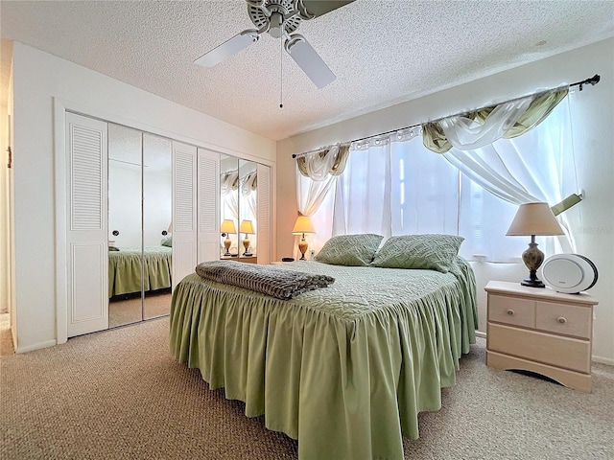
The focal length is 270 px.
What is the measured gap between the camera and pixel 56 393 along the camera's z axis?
5.38ft

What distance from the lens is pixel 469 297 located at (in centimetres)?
223

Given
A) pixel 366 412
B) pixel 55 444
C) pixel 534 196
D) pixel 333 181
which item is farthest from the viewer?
pixel 333 181

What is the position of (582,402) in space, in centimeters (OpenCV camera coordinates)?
(160, 100, 158)

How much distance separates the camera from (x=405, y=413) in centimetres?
121

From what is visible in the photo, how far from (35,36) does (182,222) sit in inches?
76.8

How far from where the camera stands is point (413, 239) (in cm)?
257

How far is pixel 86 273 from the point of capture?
2.59m

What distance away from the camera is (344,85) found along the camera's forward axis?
9.22ft

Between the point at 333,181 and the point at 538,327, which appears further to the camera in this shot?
the point at 333,181

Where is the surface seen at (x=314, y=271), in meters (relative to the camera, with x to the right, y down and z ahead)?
(0.06, 0.34, 2.21)

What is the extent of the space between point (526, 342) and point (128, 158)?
151 inches

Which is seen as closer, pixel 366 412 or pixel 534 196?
pixel 366 412

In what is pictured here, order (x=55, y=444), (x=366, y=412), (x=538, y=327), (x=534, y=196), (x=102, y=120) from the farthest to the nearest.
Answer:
(x=102, y=120), (x=534, y=196), (x=538, y=327), (x=55, y=444), (x=366, y=412)

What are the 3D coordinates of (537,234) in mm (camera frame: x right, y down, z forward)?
(1585, 30, 1877)

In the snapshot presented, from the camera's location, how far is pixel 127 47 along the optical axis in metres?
2.27

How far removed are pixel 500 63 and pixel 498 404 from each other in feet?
8.84

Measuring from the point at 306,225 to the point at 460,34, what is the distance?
244 cm

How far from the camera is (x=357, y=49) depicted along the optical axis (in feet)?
7.36

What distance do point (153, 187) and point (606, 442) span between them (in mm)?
3889

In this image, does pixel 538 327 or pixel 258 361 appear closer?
pixel 258 361

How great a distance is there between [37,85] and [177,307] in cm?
223

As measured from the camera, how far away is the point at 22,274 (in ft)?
7.27
